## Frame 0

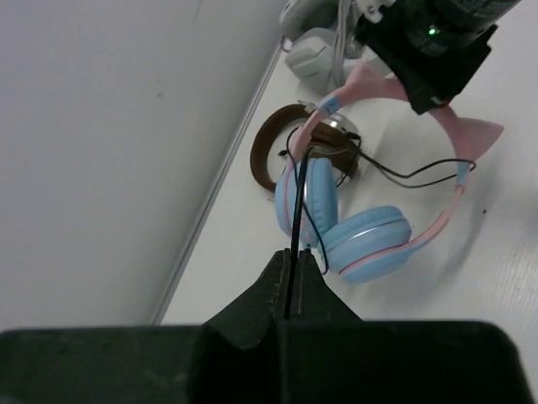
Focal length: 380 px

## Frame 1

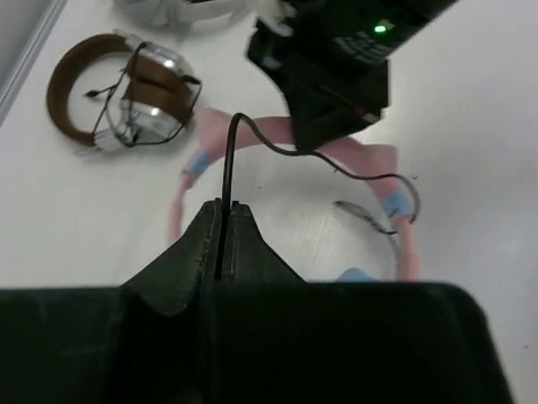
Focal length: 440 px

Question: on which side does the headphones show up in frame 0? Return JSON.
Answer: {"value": "right"}

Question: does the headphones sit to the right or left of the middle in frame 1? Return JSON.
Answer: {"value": "left"}

